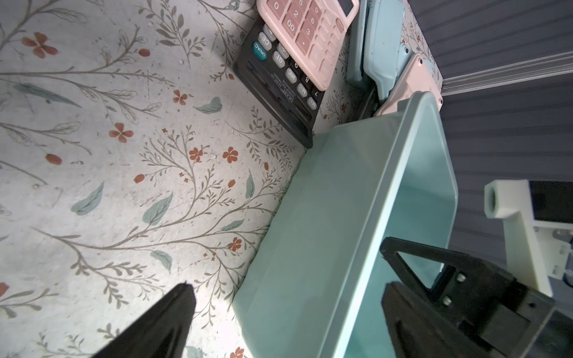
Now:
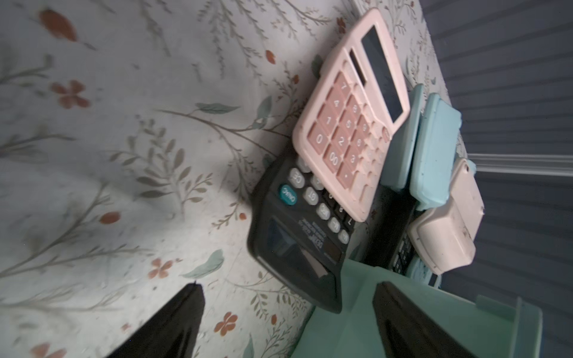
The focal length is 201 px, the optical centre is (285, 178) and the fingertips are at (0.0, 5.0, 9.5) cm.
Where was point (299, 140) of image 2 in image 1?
[261, 5]
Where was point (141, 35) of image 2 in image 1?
out of view
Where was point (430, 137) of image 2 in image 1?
[376, 22]
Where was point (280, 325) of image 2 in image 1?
[272, 172]
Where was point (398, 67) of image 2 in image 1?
out of view
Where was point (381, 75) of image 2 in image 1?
out of view
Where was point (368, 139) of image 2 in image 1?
[322, 22]
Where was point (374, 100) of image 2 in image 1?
out of view
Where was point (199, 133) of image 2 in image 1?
[191, 5]
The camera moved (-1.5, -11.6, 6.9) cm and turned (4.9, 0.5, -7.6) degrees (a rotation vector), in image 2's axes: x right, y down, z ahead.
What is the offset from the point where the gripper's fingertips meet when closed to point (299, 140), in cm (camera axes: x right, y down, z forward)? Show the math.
Match in image 1: (261, 5)
Lens distortion: small, but non-square pixels can throw off triangulation
Depth by eye ≈ 13.5 cm
Right of the camera ≈ 0.9 cm
Down from the camera ≈ -2.4 cm
From the fingertips = (right, down, depth) − fingertips = (0.9, -2.4, 13.5) − (0.0, 5.0, 9.5) = (0.9, -7.4, 4.0) cm
Between the fingers? no
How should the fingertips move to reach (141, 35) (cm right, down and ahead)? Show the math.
Match in image 1: out of view, so can't triangulate
Depth by eye ≈ 10.3 cm
Right of the camera ≈ -7.4 cm
Down from the camera ≈ -6.9 cm
From the fingertips = (right, down, depth) − fingertips = (-7.4, -6.9, 10.3) − (0.0, 5.0, 9.5) = (-7.4, -11.9, 0.8) cm
Between the fingers? no
